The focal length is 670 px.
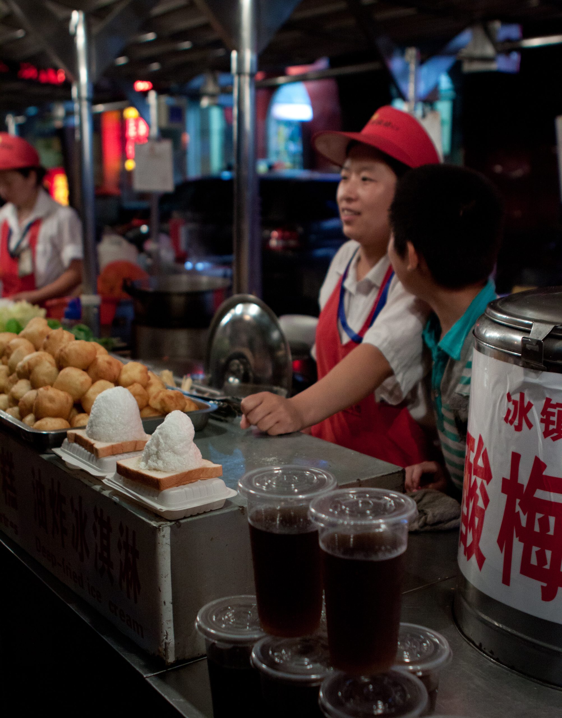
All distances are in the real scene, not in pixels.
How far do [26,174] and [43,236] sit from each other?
40cm

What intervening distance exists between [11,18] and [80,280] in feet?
6.46

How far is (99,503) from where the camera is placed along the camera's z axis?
50.4 inches

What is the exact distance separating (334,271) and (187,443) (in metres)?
1.46

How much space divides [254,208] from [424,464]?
53.4 inches

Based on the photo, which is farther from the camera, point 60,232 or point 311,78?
point 311,78

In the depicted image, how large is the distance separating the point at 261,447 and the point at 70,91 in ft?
23.9

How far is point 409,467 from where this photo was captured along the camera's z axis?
1.90m

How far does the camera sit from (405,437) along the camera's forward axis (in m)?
2.08

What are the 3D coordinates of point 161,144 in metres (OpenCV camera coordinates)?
(-0.76, -1.37, 4.29)

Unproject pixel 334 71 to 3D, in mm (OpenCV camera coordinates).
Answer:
(446, -2374, 5551)

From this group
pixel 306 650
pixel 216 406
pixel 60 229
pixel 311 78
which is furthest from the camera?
pixel 311 78

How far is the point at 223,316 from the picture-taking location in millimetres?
2217

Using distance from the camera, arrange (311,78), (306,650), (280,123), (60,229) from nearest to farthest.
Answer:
(306,650)
(60,229)
(311,78)
(280,123)

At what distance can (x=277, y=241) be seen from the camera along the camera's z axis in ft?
25.6

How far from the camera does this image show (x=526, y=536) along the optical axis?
39.4 inches

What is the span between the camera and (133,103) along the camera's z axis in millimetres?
7719

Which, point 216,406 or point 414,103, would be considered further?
point 414,103

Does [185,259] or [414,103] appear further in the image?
[185,259]

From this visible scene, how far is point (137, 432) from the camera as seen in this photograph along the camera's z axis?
4.51 ft

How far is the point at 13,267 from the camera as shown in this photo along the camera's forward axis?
4414mm

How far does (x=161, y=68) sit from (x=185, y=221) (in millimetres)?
2663

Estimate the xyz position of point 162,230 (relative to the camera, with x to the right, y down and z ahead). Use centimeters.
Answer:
(-168, -182, 951)
